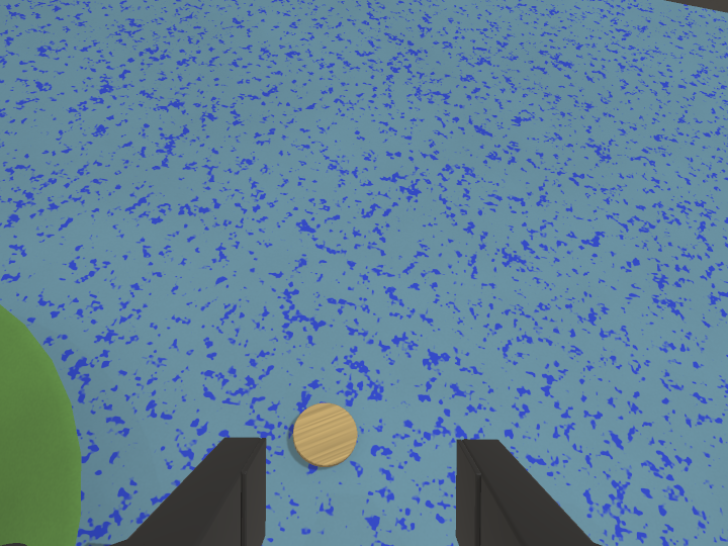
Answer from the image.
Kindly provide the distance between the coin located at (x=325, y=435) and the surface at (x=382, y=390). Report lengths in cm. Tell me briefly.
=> Estimated: 2.3 centimeters.
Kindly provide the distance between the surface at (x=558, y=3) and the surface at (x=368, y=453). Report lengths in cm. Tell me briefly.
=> Estimated: 28.8 centimeters.
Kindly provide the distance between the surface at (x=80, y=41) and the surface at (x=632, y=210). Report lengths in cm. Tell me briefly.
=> Estimated: 25.3 centimeters.
